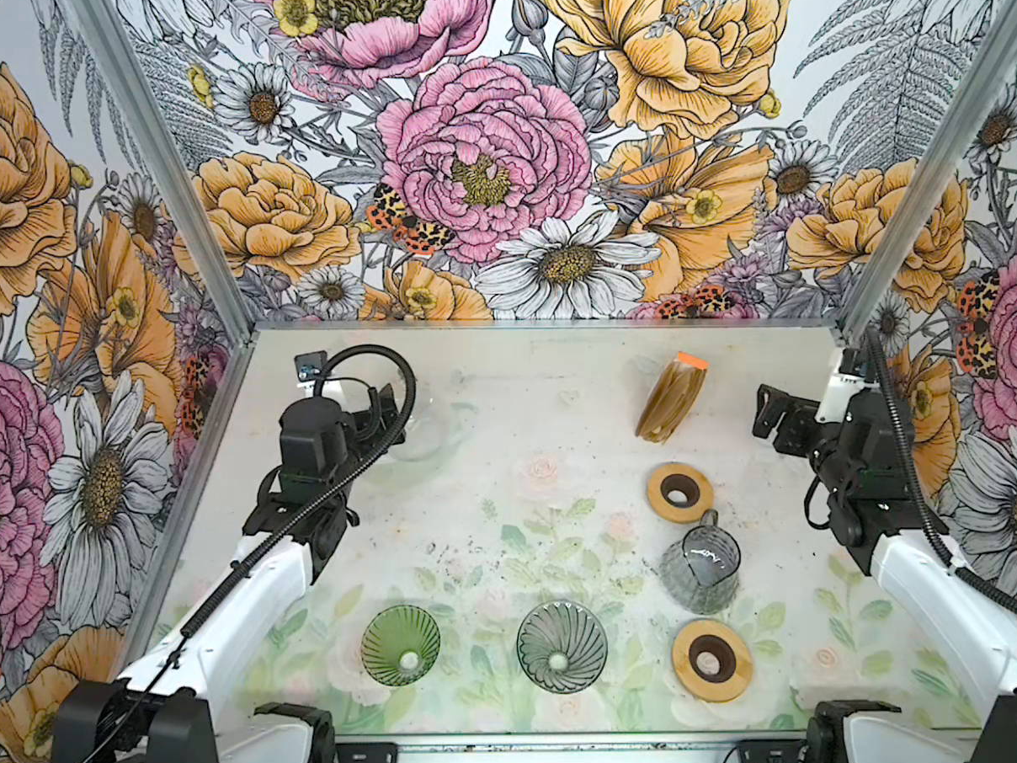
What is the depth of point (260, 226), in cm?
112.4
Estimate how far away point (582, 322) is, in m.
1.30
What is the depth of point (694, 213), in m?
1.11
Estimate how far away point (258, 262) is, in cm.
118.0
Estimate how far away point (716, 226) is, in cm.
111.3
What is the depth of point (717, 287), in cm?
124.0
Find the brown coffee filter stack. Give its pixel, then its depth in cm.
(673, 397), 104.4 cm
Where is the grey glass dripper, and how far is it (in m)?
(562, 647), 0.830 m
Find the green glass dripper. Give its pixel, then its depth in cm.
(402, 643), 81.8 cm
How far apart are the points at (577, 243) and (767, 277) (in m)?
0.38
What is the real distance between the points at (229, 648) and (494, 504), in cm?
54.9
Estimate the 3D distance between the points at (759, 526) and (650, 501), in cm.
16.7
